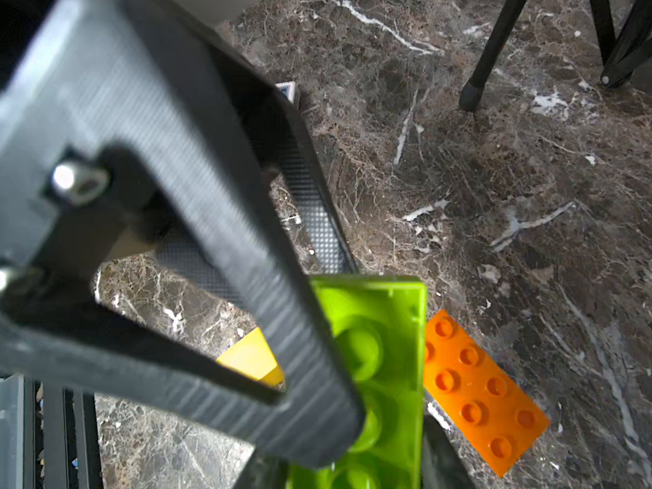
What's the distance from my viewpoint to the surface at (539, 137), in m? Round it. Approximately 0.30 m
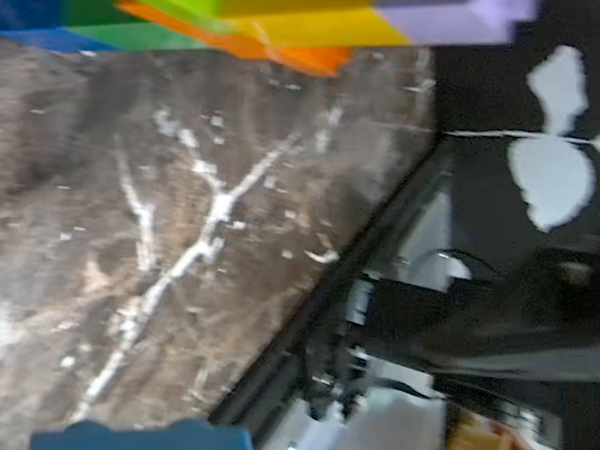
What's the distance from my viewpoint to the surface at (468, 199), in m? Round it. Approximately 0.82 m
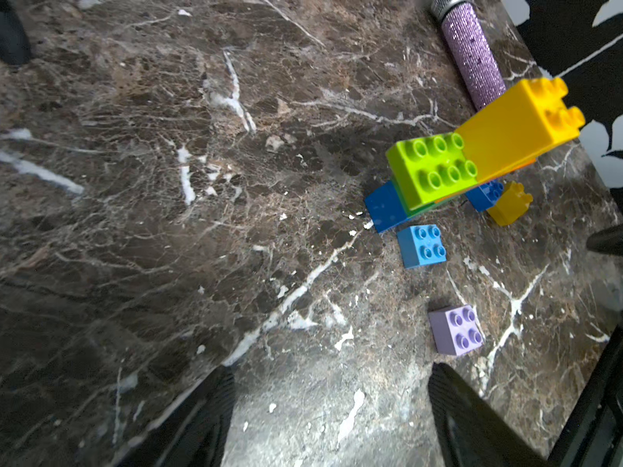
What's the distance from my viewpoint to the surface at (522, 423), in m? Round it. Approximately 0.23 m
